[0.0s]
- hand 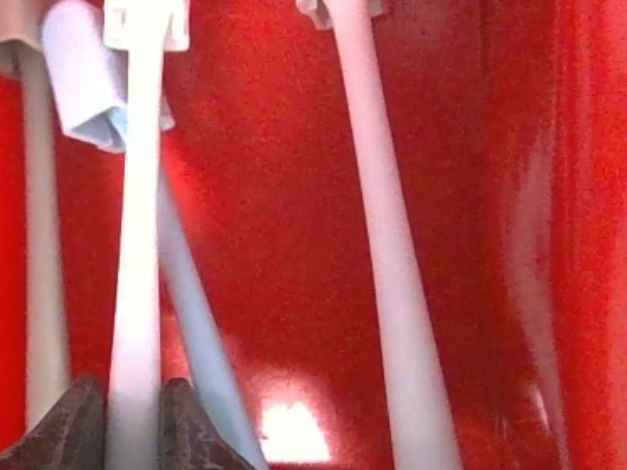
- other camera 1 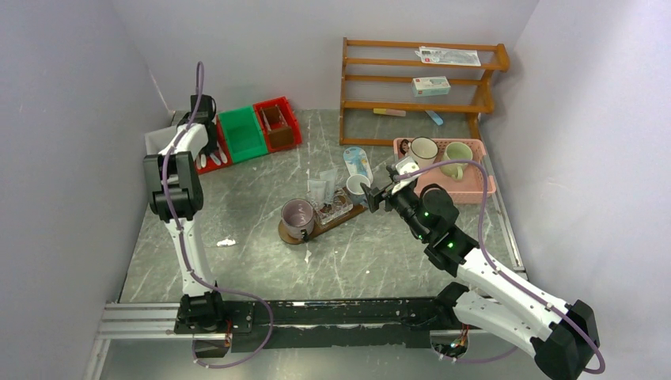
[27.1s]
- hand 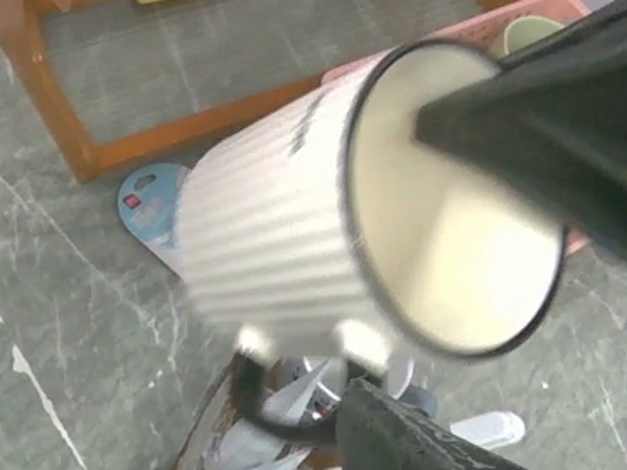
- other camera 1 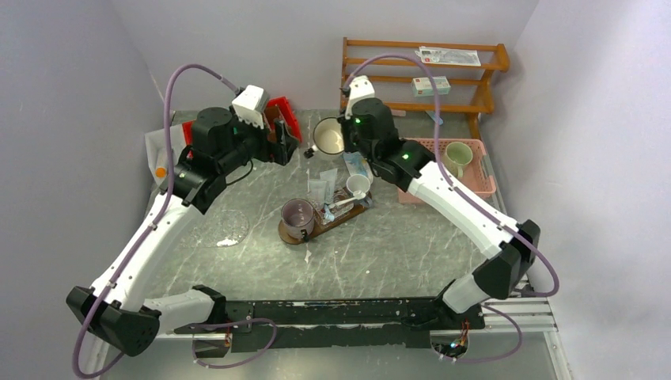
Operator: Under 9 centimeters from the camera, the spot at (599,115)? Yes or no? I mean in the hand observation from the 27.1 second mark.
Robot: No.
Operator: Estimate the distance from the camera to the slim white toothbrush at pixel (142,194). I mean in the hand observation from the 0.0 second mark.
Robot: 12.9 centimeters.
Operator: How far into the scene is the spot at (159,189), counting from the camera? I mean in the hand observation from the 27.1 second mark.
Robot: 57.1 centimeters.
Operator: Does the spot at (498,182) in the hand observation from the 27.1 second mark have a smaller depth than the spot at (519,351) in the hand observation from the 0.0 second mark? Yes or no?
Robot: No.
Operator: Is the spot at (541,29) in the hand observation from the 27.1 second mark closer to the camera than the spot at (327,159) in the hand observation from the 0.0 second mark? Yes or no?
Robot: No.
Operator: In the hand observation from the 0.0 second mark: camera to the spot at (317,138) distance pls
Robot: 15.7 centimeters.
